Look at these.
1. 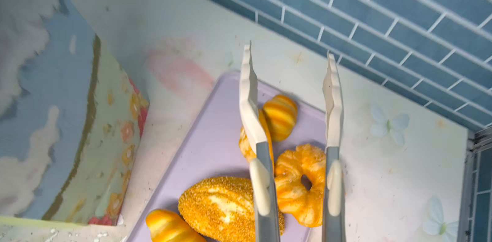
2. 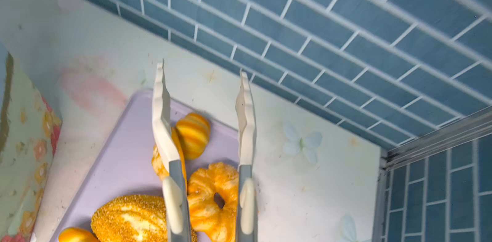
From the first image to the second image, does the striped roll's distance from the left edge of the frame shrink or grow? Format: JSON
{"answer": "shrink"}

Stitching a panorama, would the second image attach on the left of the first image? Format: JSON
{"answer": "no"}

